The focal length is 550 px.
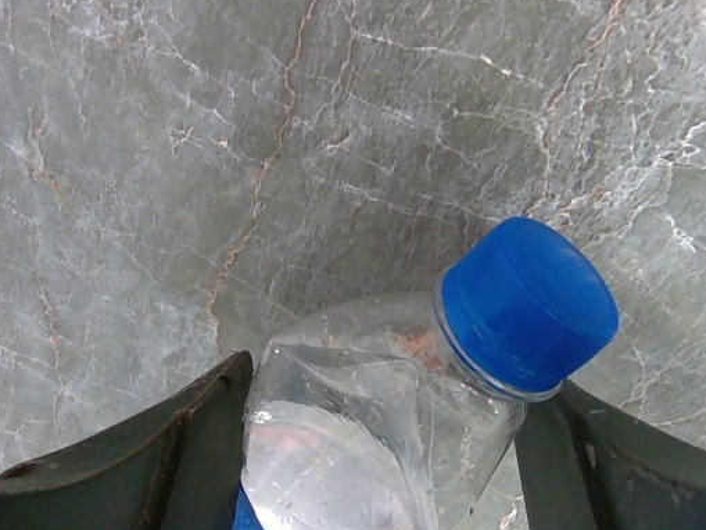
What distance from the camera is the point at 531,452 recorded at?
4.83 inches

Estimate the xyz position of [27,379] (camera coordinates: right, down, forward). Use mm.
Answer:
(-118, 42, 202)

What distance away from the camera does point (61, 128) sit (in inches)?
5.85

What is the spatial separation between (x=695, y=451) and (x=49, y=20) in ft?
0.533

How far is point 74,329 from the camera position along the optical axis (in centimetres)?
18.3

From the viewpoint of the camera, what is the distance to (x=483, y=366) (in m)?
0.103

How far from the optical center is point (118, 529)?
0.229 ft

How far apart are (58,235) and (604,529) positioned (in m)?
0.160

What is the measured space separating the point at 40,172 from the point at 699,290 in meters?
0.175

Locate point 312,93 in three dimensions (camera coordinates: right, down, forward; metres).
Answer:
(-0.009, -0.039, 0.127)

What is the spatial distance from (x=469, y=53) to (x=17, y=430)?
21.8cm

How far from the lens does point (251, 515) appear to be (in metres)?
0.132

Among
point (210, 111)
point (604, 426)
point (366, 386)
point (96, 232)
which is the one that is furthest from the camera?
point (96, 232)

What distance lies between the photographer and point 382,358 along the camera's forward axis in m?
0.115

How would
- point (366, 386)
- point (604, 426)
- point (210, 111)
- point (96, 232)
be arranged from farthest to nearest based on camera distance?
point (96, 232), point (210, 111), point (366, 386), point (604, 426)

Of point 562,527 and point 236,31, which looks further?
point 236,31

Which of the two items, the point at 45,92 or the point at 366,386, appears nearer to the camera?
the point at 366,386

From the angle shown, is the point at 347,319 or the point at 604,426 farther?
the point at 347,319

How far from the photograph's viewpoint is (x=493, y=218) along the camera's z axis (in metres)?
0.130

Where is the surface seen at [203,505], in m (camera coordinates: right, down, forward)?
(-0.029, 0.046, 0.104)

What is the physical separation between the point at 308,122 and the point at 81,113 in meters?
0.061

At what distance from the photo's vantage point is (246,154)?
0.139 m

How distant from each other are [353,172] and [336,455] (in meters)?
0.066
